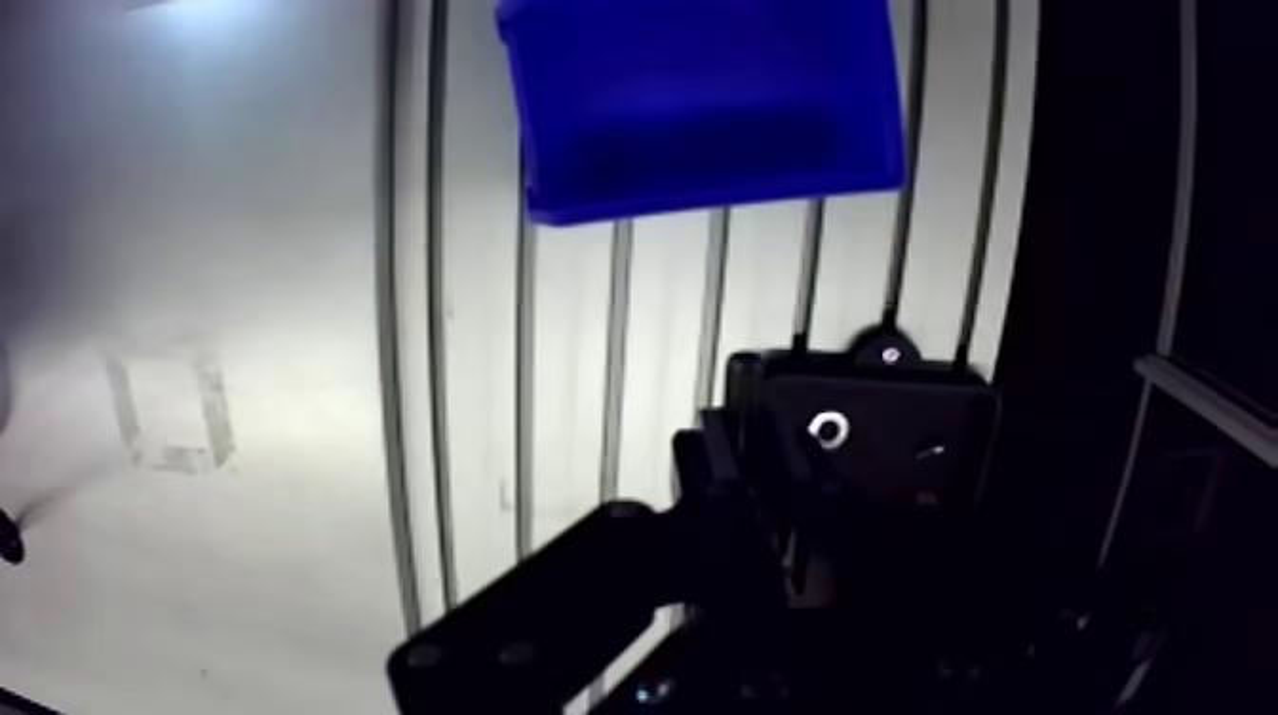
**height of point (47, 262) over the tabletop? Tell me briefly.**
It's 0 millimetres up.

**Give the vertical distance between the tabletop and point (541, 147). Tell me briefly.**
It's 26 millimetres up.

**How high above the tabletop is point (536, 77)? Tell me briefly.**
It's 20 millimetres up.

